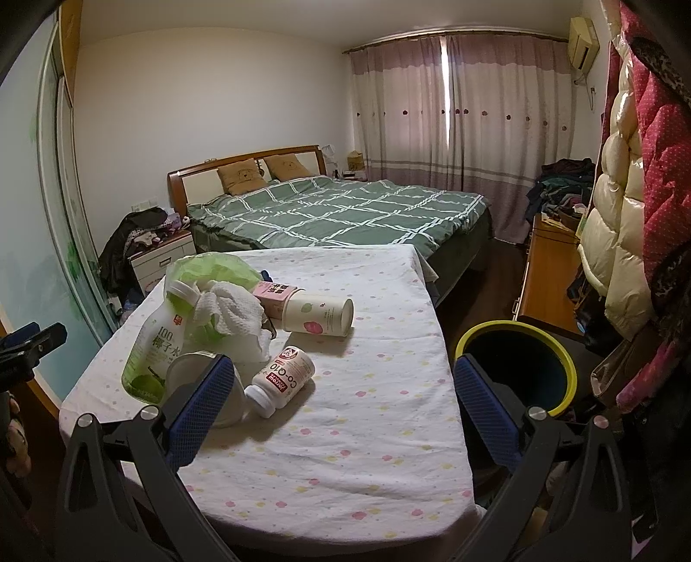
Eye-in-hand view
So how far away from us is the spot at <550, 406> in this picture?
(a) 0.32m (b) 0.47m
a
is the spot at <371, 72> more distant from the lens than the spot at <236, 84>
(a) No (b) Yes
b
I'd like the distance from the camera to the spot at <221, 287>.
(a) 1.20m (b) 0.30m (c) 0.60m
b
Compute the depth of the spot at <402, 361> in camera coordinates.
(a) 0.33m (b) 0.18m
a
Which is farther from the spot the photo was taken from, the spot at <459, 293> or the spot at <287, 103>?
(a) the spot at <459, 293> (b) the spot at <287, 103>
b
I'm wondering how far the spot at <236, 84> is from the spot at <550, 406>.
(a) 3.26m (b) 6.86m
a
